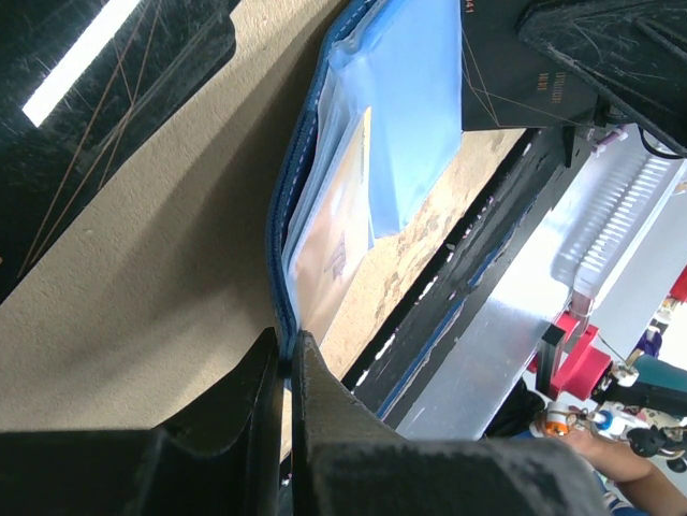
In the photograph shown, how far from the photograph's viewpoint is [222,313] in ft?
0.523

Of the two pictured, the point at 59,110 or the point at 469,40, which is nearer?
the point at 59,110

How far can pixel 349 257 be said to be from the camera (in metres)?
0.161

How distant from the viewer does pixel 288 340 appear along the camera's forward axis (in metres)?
0.126

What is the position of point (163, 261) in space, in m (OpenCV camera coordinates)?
(-0.052, 0.001, 0.130)

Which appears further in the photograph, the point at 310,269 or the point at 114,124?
the point at 310,269

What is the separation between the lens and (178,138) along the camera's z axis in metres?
0.116

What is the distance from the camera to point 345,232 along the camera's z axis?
15.2 cm

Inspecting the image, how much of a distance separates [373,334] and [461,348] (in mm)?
164

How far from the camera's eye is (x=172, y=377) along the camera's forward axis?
6.10 inches

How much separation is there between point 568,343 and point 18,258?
3.140 feet

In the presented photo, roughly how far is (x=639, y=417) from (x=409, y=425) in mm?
799

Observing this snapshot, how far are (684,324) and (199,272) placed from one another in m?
2.985

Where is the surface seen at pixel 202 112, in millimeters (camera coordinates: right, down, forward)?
(-37, -38, 118)

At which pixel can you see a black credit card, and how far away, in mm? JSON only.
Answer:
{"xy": [516, 75], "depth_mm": 187}

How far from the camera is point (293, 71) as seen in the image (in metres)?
0.135

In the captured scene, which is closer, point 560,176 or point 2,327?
point 2,327

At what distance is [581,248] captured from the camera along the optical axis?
637 millimetres
